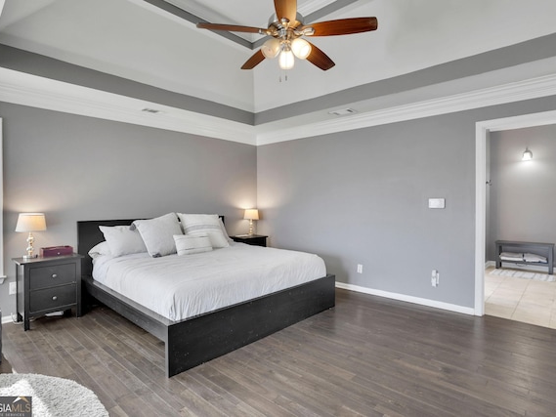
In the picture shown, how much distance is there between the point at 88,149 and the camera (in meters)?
3.97

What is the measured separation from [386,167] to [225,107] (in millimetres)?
2432

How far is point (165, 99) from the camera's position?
13.2 ft

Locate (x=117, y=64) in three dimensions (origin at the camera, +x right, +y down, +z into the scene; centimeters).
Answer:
(-175, -157, 355)

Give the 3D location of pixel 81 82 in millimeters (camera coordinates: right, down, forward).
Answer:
(-2018, -1297, 3354)

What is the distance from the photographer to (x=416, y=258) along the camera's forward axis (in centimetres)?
410

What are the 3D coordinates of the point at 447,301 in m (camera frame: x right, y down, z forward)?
(2.04, 1.12, 3.87)

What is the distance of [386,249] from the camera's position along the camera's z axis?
4367 millimetres

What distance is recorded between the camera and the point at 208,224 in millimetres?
4412

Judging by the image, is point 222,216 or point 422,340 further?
point 222,216

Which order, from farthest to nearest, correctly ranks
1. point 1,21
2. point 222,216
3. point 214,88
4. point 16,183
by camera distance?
point 222,216, point 214,88, point 16,183, point 1,21

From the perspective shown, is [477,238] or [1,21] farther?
[477,238]

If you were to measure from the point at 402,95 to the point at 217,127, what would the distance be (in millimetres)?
2847

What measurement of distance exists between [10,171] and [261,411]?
3.48 meters

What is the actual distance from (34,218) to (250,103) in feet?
10.3

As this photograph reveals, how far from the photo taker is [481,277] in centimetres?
361

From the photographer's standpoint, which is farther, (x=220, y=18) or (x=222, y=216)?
(x=222, y=216)

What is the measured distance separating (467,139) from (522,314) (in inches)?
83.1

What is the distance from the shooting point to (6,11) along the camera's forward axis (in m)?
2.75

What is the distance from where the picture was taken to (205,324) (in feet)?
8.47

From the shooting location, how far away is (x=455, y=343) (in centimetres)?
293

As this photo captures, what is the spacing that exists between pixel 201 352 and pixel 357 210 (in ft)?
9.58

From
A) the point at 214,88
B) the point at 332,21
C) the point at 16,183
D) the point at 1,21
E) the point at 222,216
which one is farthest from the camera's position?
the point at 222,216
